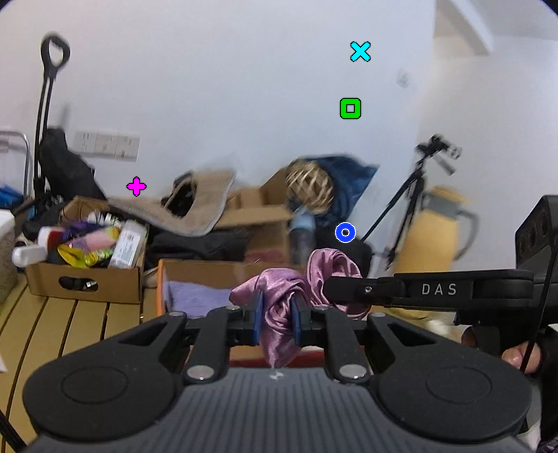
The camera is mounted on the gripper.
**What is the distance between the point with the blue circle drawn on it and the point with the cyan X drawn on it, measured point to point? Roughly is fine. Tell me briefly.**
Roughly 86 centimetres.

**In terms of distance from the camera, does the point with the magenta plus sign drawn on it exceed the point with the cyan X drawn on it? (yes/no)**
no

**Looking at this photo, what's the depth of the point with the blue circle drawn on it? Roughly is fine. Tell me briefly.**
Depth: 95 centimetres.

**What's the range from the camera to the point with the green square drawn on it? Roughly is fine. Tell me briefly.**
Estimated at 106 centimetres.

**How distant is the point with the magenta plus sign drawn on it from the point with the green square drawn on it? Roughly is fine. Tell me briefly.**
My estimate is 96 centimetres.

